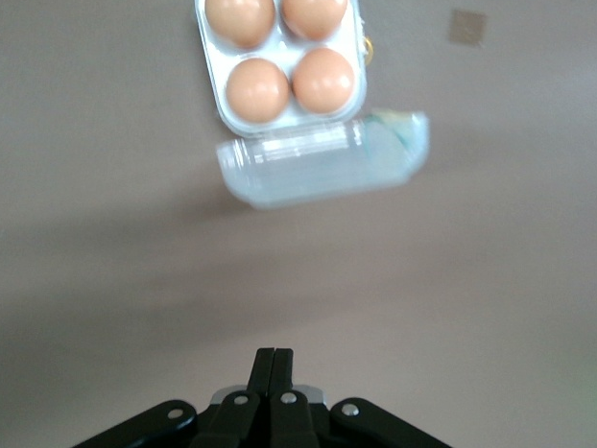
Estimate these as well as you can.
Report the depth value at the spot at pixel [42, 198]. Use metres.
roughly 0.28 m
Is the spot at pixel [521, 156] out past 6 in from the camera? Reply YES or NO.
YES
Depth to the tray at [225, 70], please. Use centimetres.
roughly 25 cm
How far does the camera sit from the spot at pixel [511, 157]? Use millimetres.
roughly 323 mm
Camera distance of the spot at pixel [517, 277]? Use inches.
roughly 14 in
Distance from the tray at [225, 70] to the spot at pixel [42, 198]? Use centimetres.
roughly 17 cm
